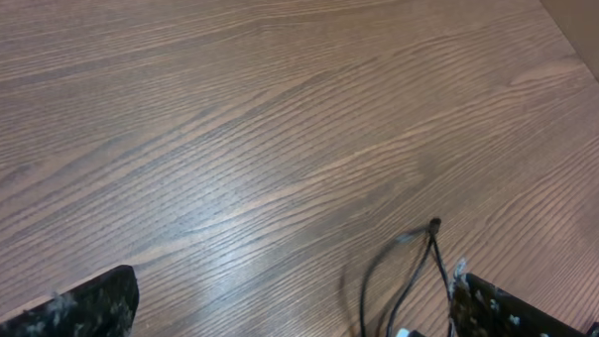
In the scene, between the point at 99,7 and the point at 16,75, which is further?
the point at 99,7

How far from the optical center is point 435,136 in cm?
47.4

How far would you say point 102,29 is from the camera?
1.193ft

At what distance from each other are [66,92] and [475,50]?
0.62 meters

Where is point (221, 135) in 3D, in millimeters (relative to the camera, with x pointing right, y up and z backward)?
(-89, 38, -368)

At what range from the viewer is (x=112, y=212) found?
0.31 metres

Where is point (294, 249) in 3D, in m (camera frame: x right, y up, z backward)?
(-0.006, -0.089, -0.353)

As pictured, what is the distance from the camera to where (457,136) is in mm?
489

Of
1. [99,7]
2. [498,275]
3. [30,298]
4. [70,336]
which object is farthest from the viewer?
[498,275]

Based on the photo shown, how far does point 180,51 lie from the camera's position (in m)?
0.39

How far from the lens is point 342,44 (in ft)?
1.55

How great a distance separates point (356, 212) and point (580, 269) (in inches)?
15.01

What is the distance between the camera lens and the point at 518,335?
0.07m

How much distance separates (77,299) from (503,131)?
601mm

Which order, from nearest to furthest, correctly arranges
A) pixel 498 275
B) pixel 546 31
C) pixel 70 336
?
pixel 70 336
pixel 498 275
pixel 546 31

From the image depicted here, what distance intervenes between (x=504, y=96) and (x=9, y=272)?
69.8cm

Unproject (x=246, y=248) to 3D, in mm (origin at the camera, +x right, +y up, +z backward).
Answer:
(-56, -84, -337)

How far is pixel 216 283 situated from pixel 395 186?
0.818 ft

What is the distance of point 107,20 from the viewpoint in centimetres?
36.9

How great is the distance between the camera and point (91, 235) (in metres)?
0.30

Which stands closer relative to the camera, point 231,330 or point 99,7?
point 231,330

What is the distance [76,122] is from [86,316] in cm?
31.7

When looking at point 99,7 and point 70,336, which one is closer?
point 70,336
